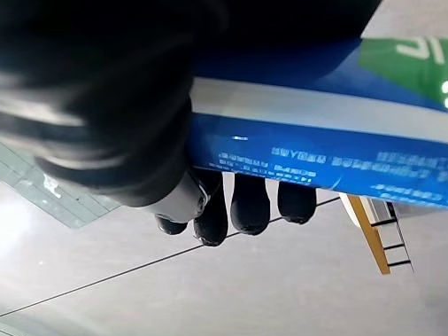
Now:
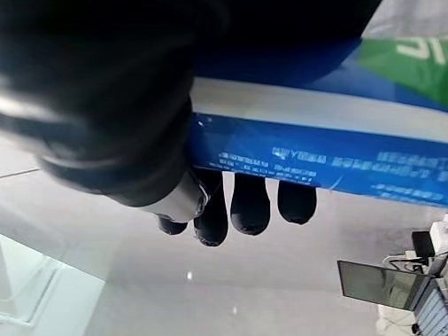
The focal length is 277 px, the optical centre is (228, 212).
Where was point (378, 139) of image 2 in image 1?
on the gripper
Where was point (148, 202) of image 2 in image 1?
on the gripper
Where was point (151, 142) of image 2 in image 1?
on the gripper
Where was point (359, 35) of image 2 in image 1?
on the gripper
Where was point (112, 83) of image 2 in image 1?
on the gripper
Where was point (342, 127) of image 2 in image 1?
on the gripper
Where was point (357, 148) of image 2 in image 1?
on the gripper
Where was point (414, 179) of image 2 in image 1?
on the gripper
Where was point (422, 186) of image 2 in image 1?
on the gripper
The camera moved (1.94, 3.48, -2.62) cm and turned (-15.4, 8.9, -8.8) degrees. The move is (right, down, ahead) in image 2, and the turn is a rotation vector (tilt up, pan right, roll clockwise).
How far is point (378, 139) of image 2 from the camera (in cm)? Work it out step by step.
Same point in image 1: it moves with the camera, so can't triangulate
Depth ≈ 7.0 cm
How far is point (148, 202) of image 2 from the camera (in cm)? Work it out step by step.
Same point in image 1: it moves with the camera, so can't triangulate
Depth ≈ 9.1 cm
